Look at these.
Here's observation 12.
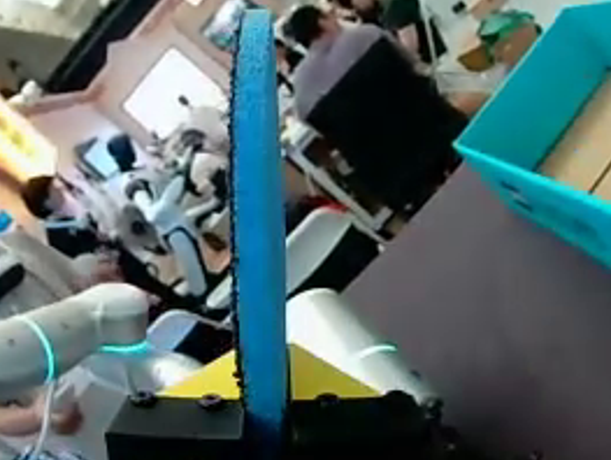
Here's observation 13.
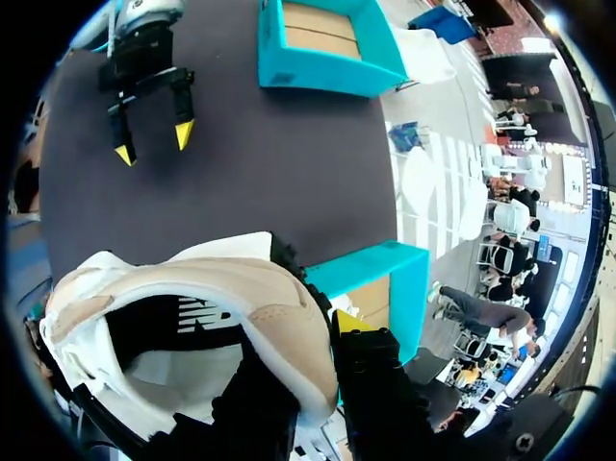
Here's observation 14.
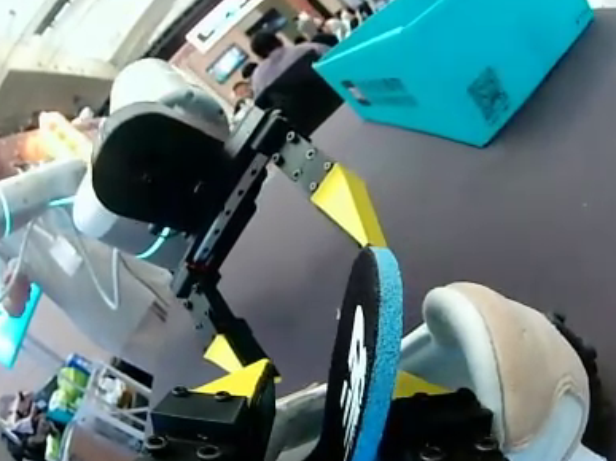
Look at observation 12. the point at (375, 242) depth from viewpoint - 5.3 ft
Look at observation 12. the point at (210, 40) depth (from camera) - 21.6 ft
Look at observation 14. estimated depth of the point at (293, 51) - 5.5 ft
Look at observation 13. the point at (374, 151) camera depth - 1.6 ft
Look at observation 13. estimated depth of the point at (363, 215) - 1.6 ft
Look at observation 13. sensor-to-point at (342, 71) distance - 1.0 ft
